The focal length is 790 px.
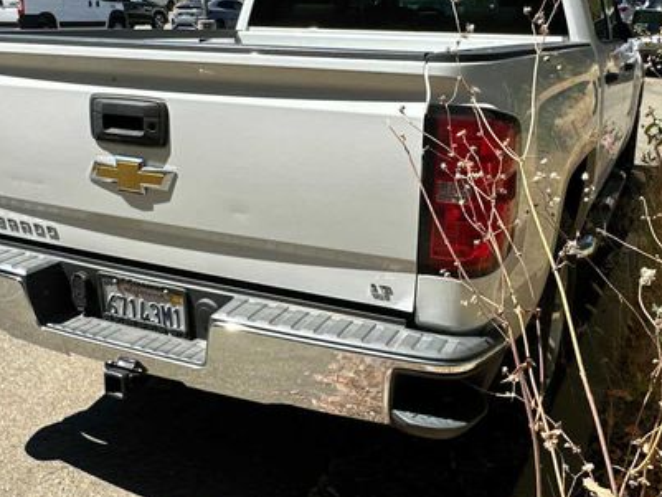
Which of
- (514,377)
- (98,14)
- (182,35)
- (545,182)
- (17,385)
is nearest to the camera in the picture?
(514,377)

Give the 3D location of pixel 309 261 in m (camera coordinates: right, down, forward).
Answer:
(-0.07, 0.04, 2.60)

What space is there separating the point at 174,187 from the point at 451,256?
994 mm

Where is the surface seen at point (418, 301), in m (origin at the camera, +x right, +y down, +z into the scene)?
(0.27, 0.16, 2.46)

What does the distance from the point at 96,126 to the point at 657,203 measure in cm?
428

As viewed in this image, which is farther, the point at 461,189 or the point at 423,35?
the point at 423,35

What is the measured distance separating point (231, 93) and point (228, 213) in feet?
1.32

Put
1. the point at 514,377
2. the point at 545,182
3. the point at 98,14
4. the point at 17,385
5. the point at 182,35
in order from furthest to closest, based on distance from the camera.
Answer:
the point at 98,14 > the point at 182,35 > the point at 17,385 > the point at 545,182 > the point at 514,377

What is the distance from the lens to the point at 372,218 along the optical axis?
2.43 metres

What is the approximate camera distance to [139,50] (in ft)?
8.56

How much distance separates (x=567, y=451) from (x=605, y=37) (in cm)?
266

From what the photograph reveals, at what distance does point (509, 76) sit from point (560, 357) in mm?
1924

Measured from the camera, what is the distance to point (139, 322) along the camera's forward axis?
9.69 ft

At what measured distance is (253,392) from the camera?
2.63m

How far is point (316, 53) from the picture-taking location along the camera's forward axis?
2.37 metres

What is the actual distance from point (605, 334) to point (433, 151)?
2.23 meters

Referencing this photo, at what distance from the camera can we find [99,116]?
278cm

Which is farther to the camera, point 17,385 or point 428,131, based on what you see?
point 17,385

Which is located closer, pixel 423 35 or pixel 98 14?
pixel 423 35

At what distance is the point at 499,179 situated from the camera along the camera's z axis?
7.62 feet

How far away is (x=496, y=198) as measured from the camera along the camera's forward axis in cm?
235

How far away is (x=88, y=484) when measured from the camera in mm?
3270

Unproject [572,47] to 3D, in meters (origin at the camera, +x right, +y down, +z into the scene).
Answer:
(1.05, -0.88, 3.43)
